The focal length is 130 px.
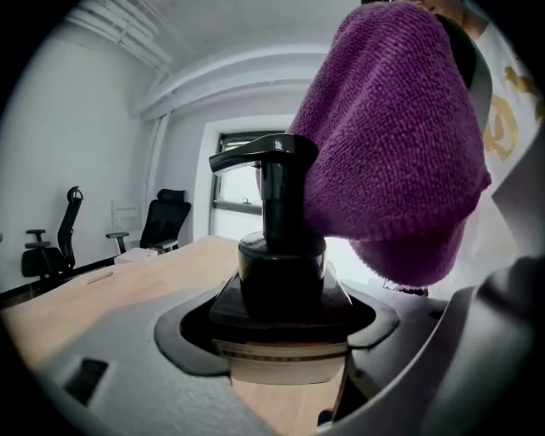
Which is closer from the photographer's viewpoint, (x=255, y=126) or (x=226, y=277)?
(x=226, y=277)

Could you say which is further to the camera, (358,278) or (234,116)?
(358,278)

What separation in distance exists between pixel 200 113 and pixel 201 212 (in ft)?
3.849

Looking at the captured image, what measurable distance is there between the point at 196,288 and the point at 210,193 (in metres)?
1.352

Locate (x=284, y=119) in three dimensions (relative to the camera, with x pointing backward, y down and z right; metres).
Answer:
(-1.027, -0.923, 0.065)

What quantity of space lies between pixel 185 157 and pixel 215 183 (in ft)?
1.527

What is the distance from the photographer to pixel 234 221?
1.507 meters

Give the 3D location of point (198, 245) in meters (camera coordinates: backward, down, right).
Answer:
(-0.631, 0.147, -0.429)

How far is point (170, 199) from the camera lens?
115.5 cm

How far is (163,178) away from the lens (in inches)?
52.42

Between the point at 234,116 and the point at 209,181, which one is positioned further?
the point at 209,181

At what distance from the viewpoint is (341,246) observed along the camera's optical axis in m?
1.242

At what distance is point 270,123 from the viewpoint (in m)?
1.116

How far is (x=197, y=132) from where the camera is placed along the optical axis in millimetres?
1149

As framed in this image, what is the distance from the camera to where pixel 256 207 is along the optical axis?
1.405 meters

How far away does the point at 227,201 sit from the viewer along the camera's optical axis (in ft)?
4.953

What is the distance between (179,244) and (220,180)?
36.56 inches

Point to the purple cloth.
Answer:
(391, 162)

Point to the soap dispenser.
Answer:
(280, 286)
